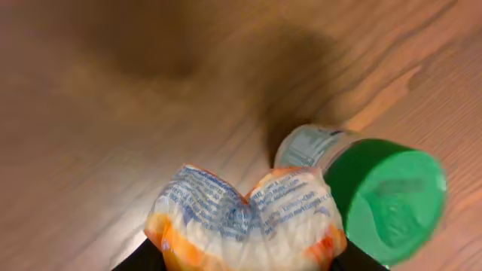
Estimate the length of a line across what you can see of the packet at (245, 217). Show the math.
Actual size ≈ 5.2 cm
Edges: (148, 217), (340, 217)
Size in pixels = 340 - 148 = 192 px
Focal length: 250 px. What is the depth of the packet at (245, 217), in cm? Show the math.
Depth = focal length × actual size / size in pixels = 250 × 5.2 / 192 = 6.8 cm
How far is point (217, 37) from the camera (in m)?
0.164
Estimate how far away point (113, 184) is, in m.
0.164
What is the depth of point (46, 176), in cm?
15.1
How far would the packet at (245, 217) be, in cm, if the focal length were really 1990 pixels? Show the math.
Depth = focal length × actual size / size in pixels = 1990 × 5.2 / 192 = 53.9 cm
